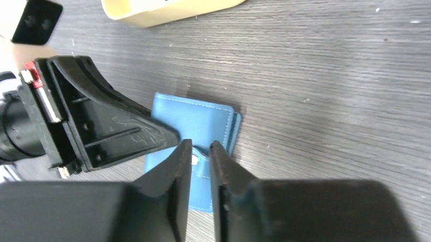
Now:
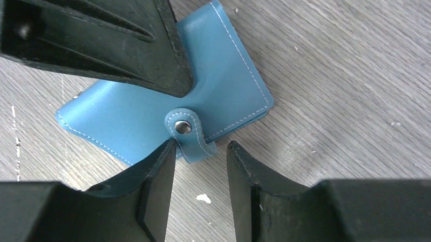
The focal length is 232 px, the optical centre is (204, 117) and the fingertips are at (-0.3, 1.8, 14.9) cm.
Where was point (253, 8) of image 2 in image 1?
[196, 80]
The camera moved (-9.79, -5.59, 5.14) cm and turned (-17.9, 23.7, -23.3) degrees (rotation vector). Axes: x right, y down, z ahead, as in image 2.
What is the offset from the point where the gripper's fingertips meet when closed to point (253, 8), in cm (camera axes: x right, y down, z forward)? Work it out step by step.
In image 1: (196, 80)
Lens distortion: small
Without the rotation = (196, 80) rotated by (17.9, -23.7, 23.3) degrees = (124, -30)
Shift in x = 124 - 253 = -129 px
Pixels from centre = 124 - 204 = -80 px
Depth = (focal length * move right - pixels from centre * move ahead) / shift = (232 * (-9.79) - (-80) * 5.14) / (-129) = (-2271.28 - (-411.2)) / (-129) = -1860.08 / (-129) = 14.4 cm
Right of the camera = (x - centre x) * depth / focal length = (253 - 204) * 14.4 / 232 = 3.0 cm
Down from the camera = (y - centre y) * depth / focal length = (8 - 117) * 14.4 / 232 = -6.8 cm
From the fingertips = (right, down, depth) - fingertips = (3.0, -6.8, 14.4) - (-0.3, 1.8, 14.9) = (3.3, -8.6, -0.5) cm
Between the fingers? no
